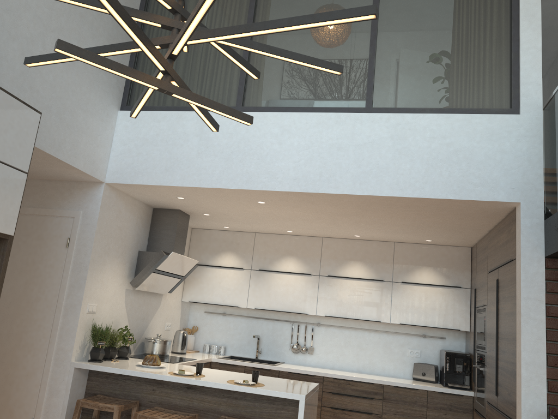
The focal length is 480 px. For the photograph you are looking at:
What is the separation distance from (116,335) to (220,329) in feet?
6.50

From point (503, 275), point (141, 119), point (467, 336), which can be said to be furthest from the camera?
point (467, 336)

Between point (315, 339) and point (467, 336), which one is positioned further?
point (315, 339)

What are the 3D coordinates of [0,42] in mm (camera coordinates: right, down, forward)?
(-1803, -1079, 3132)

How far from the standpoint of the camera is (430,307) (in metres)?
5.49

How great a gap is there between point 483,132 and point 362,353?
3181 millimetres

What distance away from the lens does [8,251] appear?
2.87m

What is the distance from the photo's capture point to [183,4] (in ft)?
4.77

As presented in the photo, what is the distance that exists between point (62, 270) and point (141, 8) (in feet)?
8.59

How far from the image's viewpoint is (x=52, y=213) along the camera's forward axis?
438cm

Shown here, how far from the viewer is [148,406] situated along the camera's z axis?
4.02 metres

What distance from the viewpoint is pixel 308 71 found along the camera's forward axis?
4.24 metres

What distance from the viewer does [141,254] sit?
4986 mm

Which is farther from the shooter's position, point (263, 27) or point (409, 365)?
point (409, 365)

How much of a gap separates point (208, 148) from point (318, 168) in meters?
0.99

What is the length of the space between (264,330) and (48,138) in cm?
361

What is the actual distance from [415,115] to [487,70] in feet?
2.28

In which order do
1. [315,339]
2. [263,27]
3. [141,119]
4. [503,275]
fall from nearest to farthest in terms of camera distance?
1. [263,27]
2. [503,275]
3. [141,119]
4. [315,339]

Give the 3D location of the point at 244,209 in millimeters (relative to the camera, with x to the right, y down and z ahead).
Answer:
(-346, -3, 4832)

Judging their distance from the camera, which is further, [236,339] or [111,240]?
[236,339]

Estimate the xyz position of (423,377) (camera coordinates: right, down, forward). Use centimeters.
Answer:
(163, 189, 545)

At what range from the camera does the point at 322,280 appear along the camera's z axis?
5816mm

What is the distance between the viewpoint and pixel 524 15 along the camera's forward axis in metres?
3.91
